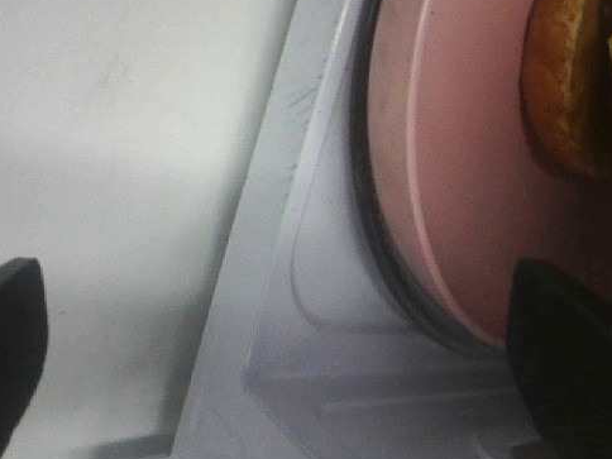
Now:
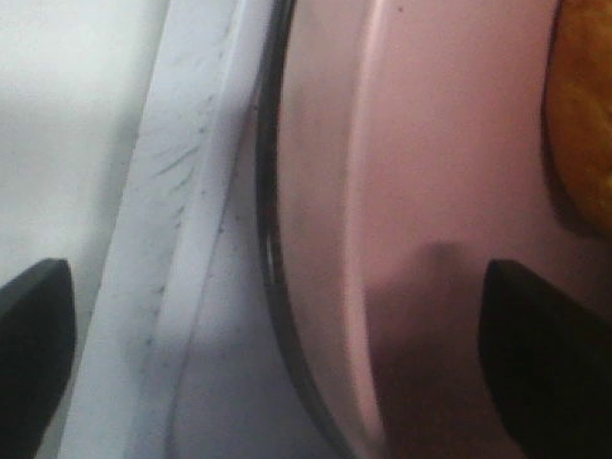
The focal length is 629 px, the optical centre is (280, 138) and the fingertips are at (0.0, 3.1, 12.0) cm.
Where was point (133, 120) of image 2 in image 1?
[269, 75]
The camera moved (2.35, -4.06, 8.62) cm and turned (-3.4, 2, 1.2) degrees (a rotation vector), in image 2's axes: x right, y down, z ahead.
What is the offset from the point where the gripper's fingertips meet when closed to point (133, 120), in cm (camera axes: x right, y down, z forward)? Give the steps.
In image 1: (269, 75)
Lens distortion: small
Without the rotation = (269, 75) rotated by (3.4, -2, -1.2) degrees = (245, 37)
Disparity in x = 245 − 133 = 112 px
Pixels from centre = 245 − 280 = -35 px
Depth = (focal length × move right − pixels from centre × move ahead) ÷ disparity = (629 × 2.35 − (-35) × 8.62) ÷ 112 = (1478.15 − (-301.7)) ÷ 112 = 1779.85 ÷ 112 = 15.9 cm
Right of the camera = (x − centre x) × depth ÷ focal length = (133 − 280) × 15.9 ÷ 629 = -3.7 cm
Down from the camera = (y − centre y) × depth ÷ focal length = (120 − 138) × 15.9 ÷ 629 = -0.5 cm
From the fingertips = (right, down, depth) − fingertips = (-3.7, -0.5, 15.9) − (0.0, 3.1, 12.0) = (-3.7, -3.6, 3.9) cm
Between the fingers? no
